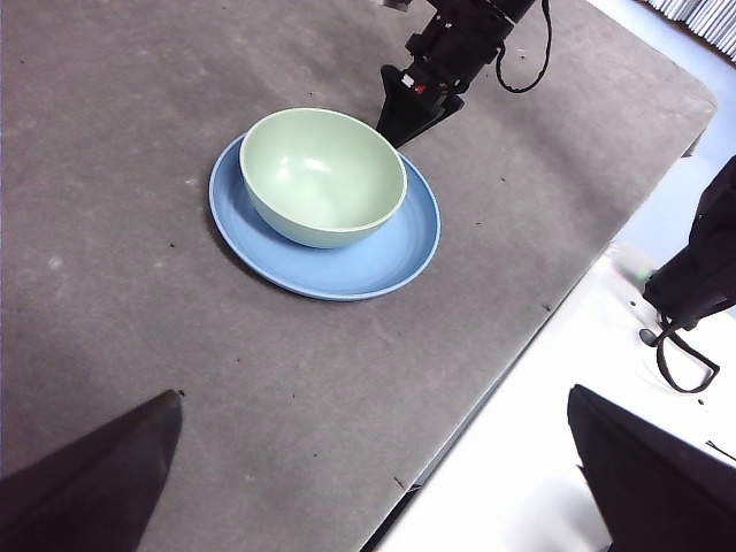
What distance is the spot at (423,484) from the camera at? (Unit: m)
about 0.365 m
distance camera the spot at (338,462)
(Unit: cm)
about 35.5 cm
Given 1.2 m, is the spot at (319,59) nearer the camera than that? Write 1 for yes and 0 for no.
1
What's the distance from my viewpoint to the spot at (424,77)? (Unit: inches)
about 19.2 in
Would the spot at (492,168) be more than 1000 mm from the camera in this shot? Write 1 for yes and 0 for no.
0
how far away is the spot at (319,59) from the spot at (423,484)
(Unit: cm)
about 47.2 cm
